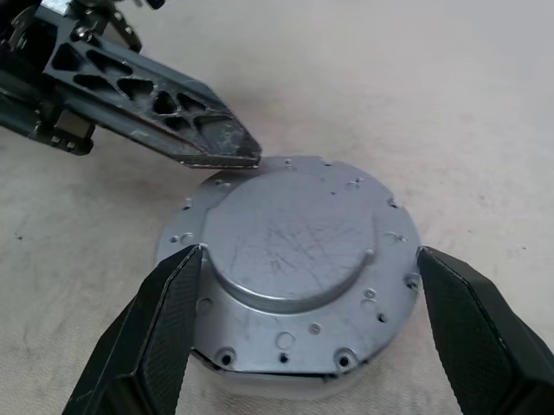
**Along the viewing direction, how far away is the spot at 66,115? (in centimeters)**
11.8 centimetres

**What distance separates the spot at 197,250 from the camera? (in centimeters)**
9.8 centimetres

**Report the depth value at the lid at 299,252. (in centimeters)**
10.0 centimetres

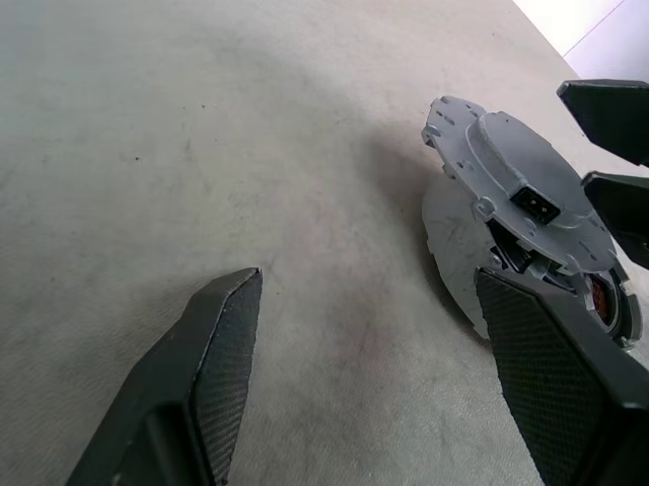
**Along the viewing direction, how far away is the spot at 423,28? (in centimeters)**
28.6 centimetres

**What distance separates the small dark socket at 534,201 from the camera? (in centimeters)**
13.1 centimetres

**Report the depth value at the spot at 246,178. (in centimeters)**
12.3 centimetres

